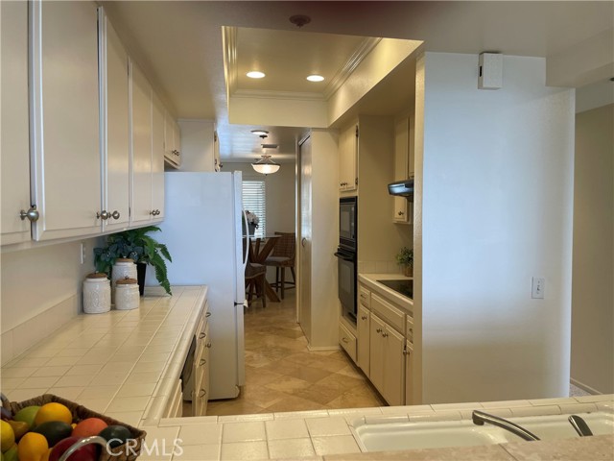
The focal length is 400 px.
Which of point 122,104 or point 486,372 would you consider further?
point 486,372

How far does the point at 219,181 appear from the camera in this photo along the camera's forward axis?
10.0 ft

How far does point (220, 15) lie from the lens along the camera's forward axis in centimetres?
155

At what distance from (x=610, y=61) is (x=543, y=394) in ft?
5.50

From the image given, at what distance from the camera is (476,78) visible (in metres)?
2.05

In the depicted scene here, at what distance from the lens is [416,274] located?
2.14 metres

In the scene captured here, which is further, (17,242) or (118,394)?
(118,394)

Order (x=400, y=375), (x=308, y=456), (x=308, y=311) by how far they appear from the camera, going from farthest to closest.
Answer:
(x=308, y=311) > (x=400, y=375) > (x=308, y=456)

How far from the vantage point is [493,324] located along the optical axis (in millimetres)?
2133

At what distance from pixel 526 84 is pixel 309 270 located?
2634 millimetres

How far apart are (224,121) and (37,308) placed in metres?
2.42

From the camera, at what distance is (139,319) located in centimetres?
202

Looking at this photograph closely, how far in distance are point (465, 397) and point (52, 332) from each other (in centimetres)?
201

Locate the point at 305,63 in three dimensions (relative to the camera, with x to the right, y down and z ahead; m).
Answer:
(-0.01, -1.25, 3.04)

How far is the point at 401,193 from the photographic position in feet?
8.34

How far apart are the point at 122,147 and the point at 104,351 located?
81cm

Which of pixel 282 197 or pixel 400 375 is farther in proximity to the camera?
pixel 282 197

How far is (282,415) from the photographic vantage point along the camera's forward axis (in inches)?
40.9

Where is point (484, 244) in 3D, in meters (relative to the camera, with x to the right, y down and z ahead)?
(0.93, 0.07, 2.11)

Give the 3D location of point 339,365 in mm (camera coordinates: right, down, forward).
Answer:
(298, 1249, 3746)

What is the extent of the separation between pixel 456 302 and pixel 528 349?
49 centimetres

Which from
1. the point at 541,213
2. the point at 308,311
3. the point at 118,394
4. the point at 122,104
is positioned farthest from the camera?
the point at 308,311

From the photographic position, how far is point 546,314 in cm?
217
